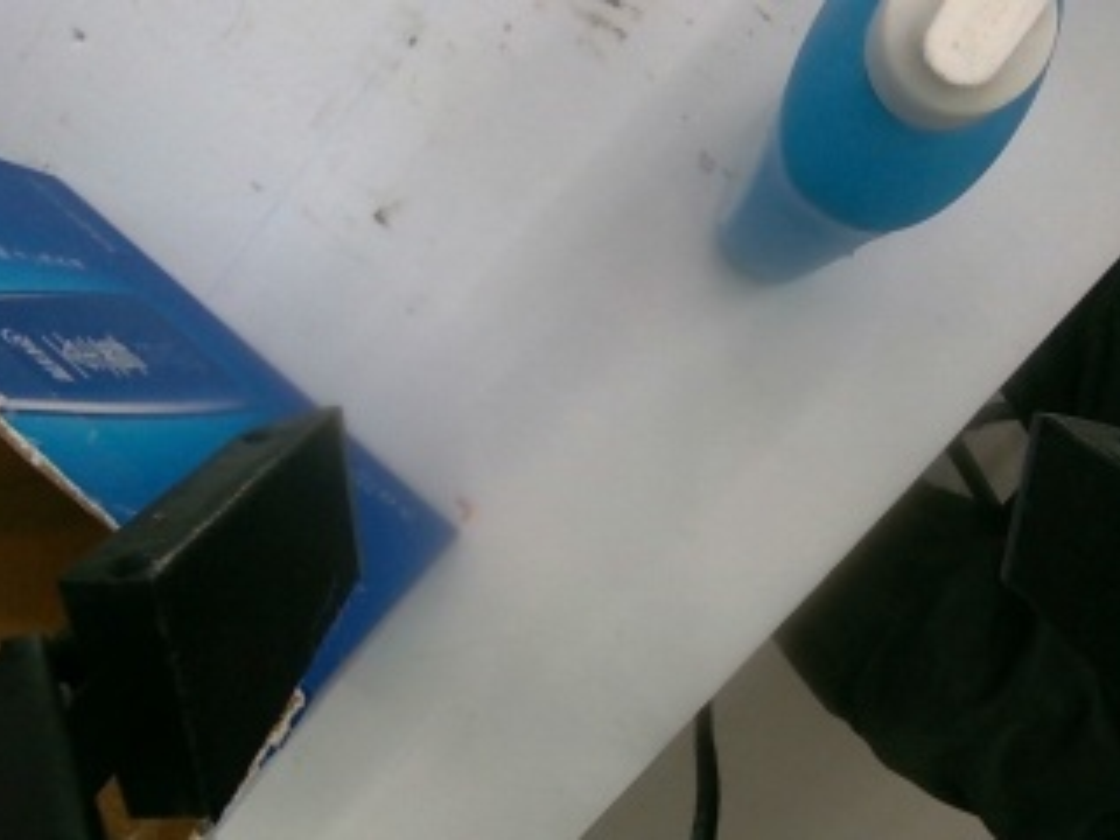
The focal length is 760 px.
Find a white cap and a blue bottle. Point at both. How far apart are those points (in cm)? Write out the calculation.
White cap: at (957, 54), depth ≈ 13.5 cm
Blue bottle: at (911, 89), depth ≈ 14.4 cm
Gap across the image ≈ 0.5 cm
Depth gap = 14.4 − 13.5 = 0.9 cm
Straight-line distance = √(gap across the image² + depth gap²) = √(0.5² + 0.9²) = 1.0 cm
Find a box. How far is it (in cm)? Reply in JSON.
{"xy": [61, 383], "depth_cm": 21.8}
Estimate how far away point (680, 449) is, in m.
0.343
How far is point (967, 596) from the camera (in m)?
0.458
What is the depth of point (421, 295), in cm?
33.9
